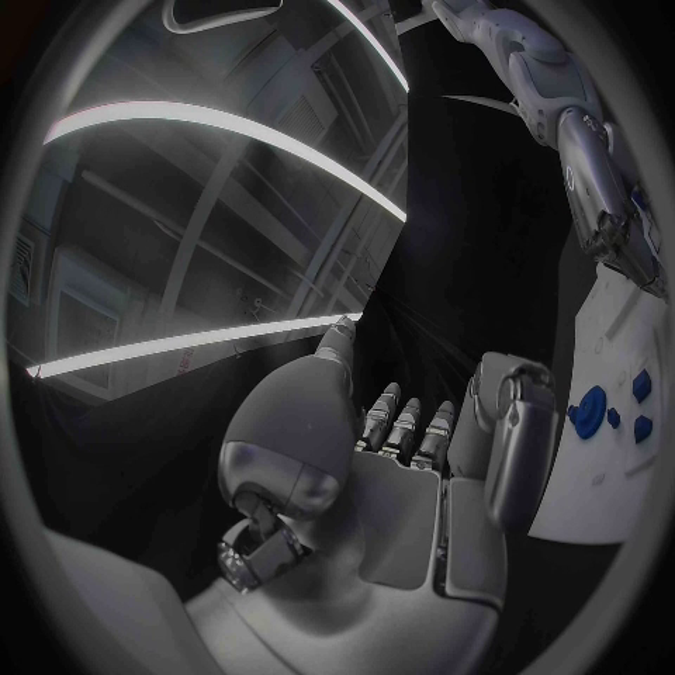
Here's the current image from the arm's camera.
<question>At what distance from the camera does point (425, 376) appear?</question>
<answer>about 105 cm</answer>
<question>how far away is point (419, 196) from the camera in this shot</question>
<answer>about 122 cm</answer>
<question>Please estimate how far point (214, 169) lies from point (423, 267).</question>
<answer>about 197 cm</answer>
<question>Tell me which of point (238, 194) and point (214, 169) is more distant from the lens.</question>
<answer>point (238, 194)</answer>
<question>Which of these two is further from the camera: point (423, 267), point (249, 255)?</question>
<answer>point (249, 255)</answer>
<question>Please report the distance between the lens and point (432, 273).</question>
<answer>about 128 cm</answer>
